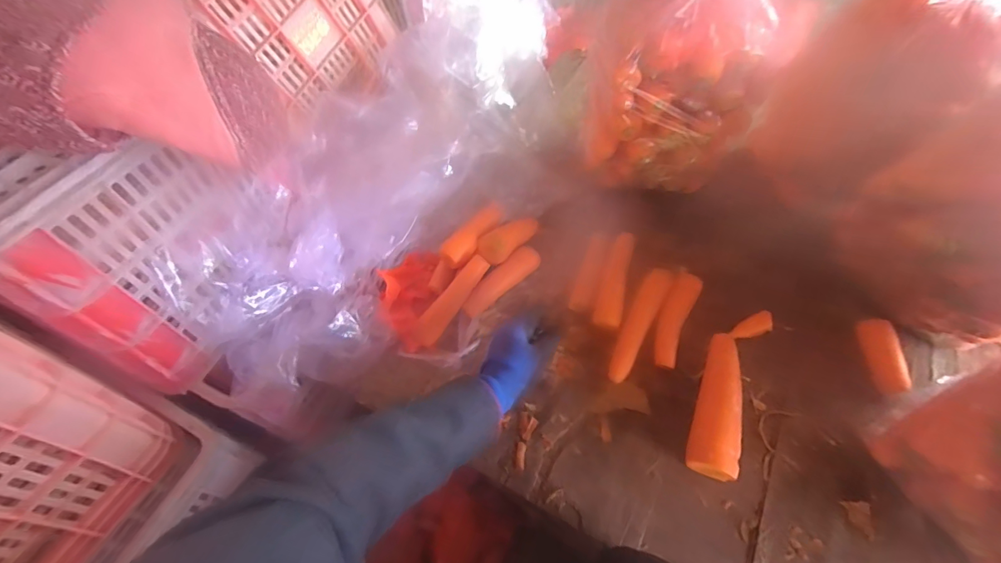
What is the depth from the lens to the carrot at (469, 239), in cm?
68.2
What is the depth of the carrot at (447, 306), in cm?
65.6
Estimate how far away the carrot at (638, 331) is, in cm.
63.3
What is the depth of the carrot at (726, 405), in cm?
57.1
